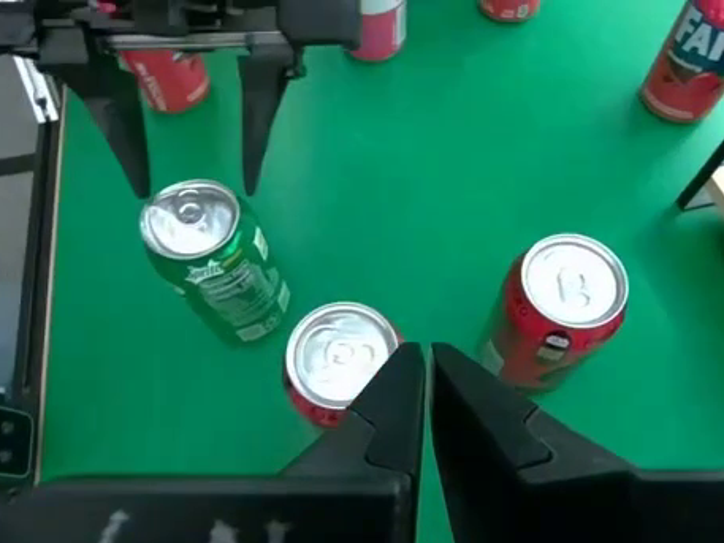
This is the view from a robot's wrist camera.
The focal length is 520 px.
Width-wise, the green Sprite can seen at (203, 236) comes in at 0.058 meters.
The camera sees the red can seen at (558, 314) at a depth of 0.256 meters.
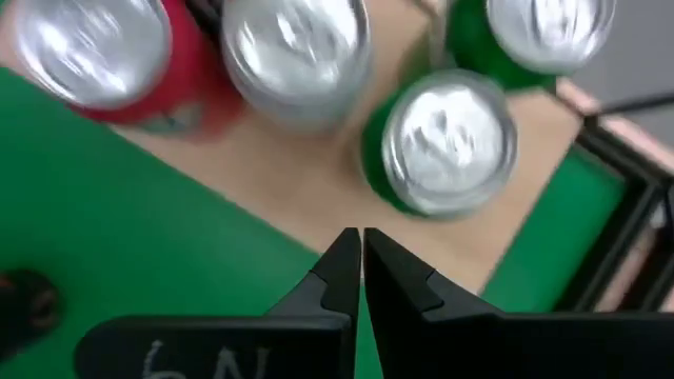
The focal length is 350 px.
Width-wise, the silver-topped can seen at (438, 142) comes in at 0.063 meters.
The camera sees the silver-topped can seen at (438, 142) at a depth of 0.134 meters.
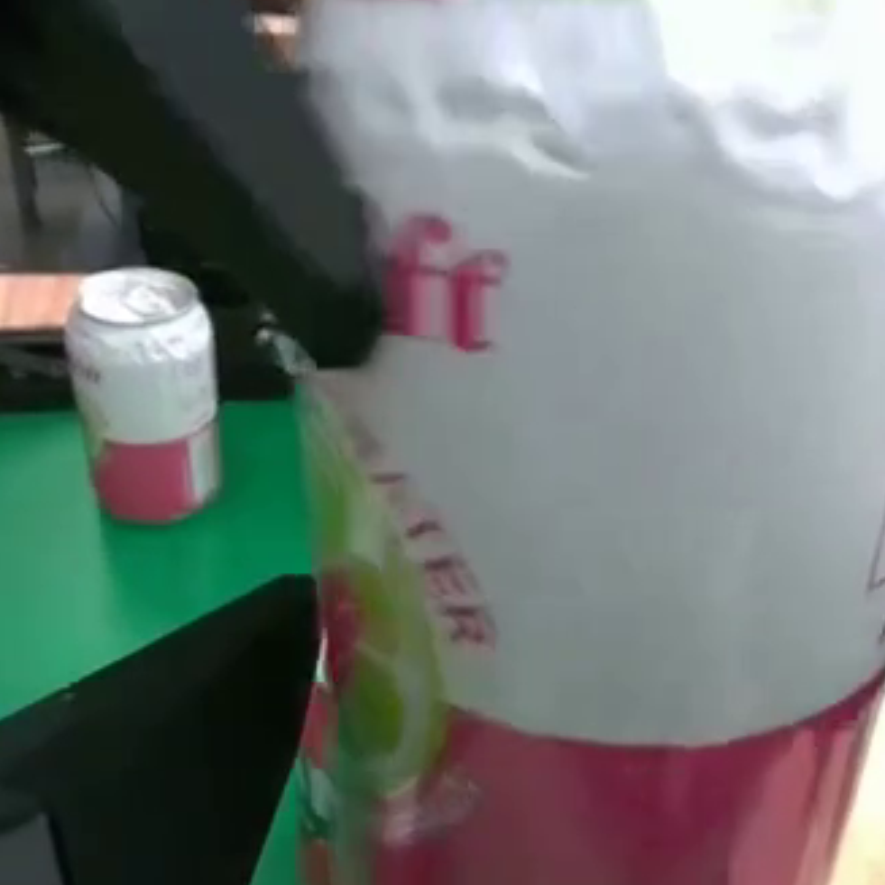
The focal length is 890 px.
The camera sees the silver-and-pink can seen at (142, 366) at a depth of 0.408 meters.
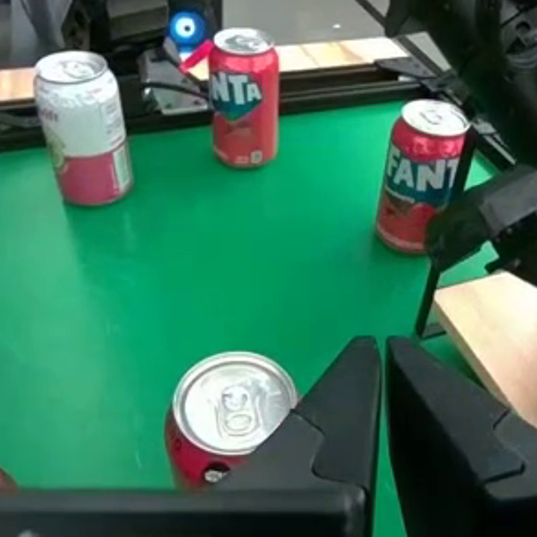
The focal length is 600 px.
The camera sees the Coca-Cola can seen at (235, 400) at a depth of 0.265 meters.
